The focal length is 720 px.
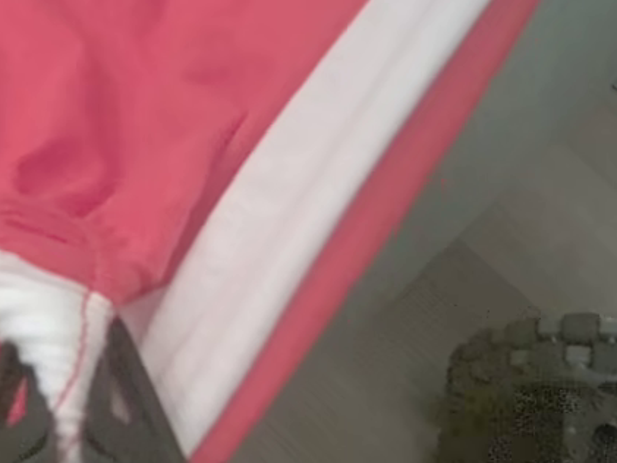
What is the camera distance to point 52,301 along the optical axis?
85 mm

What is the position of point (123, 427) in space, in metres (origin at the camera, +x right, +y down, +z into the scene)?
(-0.020, 0.022, 0.078)

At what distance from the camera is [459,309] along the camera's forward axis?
71.2cm

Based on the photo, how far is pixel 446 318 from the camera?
0.701m

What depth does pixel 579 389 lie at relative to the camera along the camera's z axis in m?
0.511

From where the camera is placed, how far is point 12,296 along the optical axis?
0.278ft

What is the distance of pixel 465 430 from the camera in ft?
1.910

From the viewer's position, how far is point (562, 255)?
0.792 meters

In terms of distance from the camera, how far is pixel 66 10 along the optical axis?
18.6cm

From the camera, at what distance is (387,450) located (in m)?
0.615
